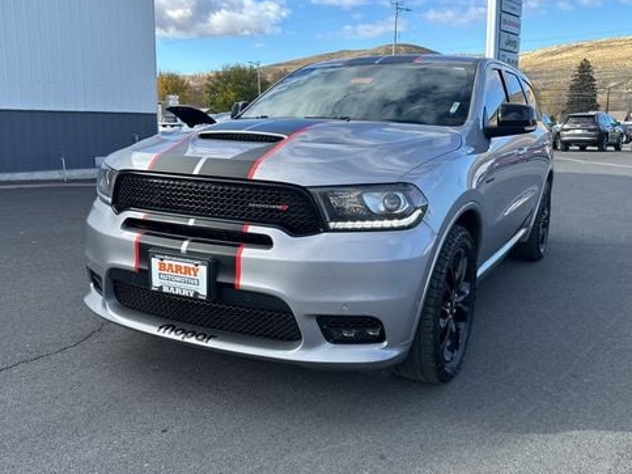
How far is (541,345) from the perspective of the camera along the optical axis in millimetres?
3850

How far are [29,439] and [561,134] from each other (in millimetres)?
26104

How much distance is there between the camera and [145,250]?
2.92 meters

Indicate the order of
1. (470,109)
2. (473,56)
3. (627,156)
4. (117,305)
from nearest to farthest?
(117,305) → (470,109) → (473,56) → (627,156)

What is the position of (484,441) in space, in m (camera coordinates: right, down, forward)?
(0.75, 0.91, 2.73)

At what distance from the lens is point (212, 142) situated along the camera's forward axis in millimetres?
3139

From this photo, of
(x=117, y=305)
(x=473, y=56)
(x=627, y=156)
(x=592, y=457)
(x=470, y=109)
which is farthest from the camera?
(x=627, y=156)

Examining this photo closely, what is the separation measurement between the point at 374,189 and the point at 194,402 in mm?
1357

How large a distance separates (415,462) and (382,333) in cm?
55

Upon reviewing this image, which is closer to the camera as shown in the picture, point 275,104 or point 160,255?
point 160,255

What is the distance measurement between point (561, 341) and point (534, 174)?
184 cm

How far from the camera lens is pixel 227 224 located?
2756mm

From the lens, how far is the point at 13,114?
42.0 ft

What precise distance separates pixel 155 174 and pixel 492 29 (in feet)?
63.2

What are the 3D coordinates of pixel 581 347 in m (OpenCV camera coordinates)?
(1.65, 0.68, 3.80)

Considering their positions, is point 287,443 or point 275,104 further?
point 275,104

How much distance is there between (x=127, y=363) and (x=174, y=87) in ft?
265

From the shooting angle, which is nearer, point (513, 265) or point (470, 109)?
point (470, 109)

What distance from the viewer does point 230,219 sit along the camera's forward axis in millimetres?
2767

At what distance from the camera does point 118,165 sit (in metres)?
3.19

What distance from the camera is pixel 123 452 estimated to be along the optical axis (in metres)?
2.59

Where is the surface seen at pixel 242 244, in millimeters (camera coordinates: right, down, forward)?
(-321, 32, 2725)

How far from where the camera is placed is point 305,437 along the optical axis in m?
2.73
